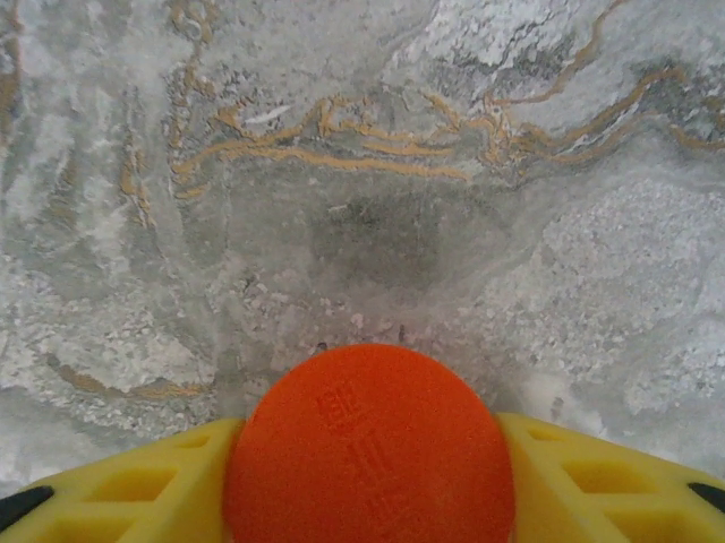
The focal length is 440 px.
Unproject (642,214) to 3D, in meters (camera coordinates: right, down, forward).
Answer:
(0.064, -0.013, 0.100)

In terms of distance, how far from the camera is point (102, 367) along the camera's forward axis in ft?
0.34

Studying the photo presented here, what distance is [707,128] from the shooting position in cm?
9.9

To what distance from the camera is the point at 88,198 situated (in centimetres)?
10.2

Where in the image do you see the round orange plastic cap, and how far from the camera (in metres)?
(368, 447), 0.080 metres

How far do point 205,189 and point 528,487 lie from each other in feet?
0.29

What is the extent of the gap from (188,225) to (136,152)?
0.02m

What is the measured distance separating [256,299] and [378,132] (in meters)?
0.05

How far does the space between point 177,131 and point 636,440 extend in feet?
0.42

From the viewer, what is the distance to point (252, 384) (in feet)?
0.34

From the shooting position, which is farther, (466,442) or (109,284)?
(109,284)

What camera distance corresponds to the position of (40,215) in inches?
4.04

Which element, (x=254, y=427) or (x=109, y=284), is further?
(x=109, y=284)

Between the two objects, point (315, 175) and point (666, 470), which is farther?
point (315, 175)

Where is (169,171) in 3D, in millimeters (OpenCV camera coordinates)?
(-45, -23, 101)

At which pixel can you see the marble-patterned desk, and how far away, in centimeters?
(340,170), 10.1 centimeters

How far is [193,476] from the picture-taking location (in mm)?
67

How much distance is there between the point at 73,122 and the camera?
0.332 ft

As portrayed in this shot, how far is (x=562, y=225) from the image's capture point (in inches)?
3.97
